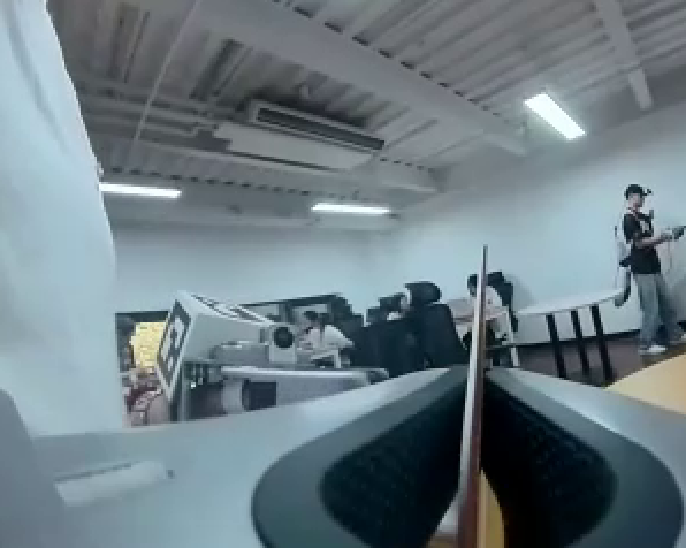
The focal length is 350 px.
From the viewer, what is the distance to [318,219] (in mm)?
5875

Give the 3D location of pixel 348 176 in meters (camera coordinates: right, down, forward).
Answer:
(0.038, -1.312, 4.764)

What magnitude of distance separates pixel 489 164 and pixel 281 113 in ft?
10.56

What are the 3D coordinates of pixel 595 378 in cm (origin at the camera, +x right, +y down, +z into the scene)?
(210.9, 105.0, 255.1)

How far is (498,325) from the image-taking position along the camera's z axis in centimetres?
414.6

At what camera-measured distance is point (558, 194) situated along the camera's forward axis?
3896mm

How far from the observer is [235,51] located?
2.50 m

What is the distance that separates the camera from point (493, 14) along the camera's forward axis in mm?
2010

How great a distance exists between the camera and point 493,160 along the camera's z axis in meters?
4.65

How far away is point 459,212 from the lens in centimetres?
527.1

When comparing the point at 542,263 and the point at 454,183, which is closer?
the point at 542,263

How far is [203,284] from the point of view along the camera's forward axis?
18.200ft

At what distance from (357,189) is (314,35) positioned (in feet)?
12.25

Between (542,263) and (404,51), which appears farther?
(542,263)

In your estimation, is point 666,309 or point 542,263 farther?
point 542,263

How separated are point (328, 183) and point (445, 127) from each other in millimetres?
2292

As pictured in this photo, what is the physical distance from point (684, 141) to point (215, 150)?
5.11 meters
